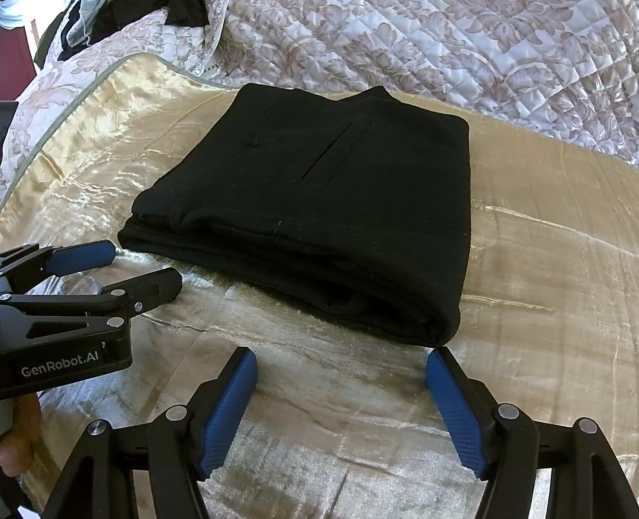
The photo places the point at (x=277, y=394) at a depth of 108 mm.
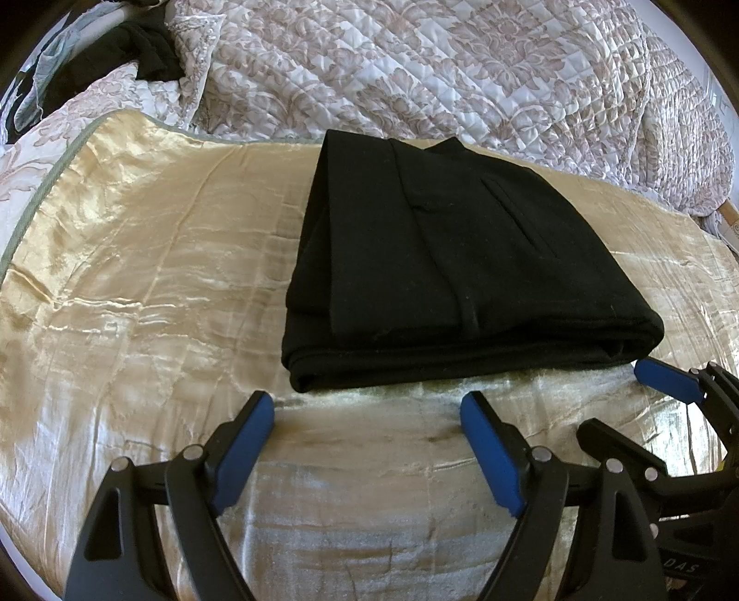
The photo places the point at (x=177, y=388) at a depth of 108 mm.
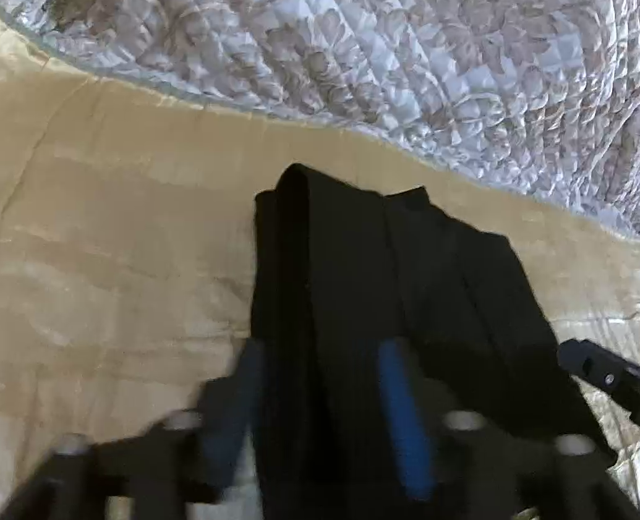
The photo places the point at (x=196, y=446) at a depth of 72 mm.
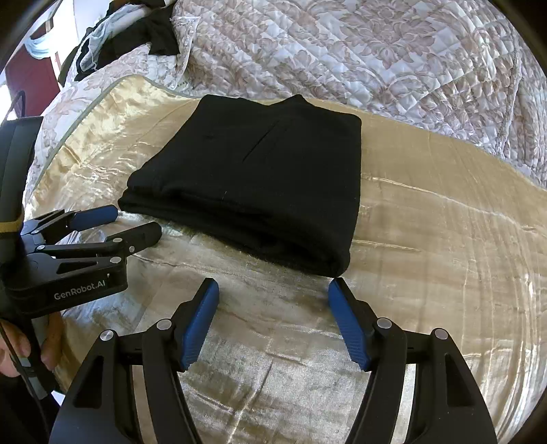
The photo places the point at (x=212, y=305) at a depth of 100 mm.
